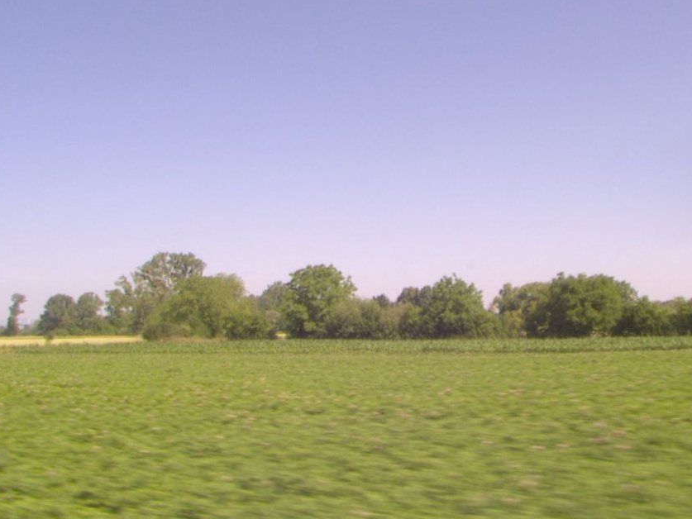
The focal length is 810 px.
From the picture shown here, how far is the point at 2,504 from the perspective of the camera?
7968mm

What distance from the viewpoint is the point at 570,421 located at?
14.4 meters

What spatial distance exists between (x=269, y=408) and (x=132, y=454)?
9799 mm

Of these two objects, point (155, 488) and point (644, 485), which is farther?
point (155, 488)

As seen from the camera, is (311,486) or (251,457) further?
(251,457)

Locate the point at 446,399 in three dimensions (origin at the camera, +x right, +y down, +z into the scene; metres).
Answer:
(2.59, 3.47, 20.62)

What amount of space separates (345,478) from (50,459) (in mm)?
4442

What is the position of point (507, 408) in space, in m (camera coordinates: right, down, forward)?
(3.65, 3.24, 17.96)

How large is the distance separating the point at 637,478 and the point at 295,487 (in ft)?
12.3

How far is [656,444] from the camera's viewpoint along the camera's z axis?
10.7 m

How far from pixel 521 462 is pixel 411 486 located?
142cm

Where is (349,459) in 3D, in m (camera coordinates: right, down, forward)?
(0.05, 2.40, 10.03)

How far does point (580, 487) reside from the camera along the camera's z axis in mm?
8008

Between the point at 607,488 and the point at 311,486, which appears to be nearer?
the point at 607,488

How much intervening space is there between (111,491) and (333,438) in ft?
13.9

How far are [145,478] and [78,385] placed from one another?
23707 millimetres

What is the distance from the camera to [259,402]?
70.0 feet

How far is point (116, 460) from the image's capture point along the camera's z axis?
10649 mm

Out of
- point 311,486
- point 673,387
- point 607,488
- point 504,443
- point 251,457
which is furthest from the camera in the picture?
point 673,387

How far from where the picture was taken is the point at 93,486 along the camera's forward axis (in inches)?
329

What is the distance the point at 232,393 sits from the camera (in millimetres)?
24357

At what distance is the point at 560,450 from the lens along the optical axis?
1069 centimetres

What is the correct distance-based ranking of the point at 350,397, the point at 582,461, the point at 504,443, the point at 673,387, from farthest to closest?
the point at 350,397 → the point at 673,387 → the point at 504,443 → the point at 582,461
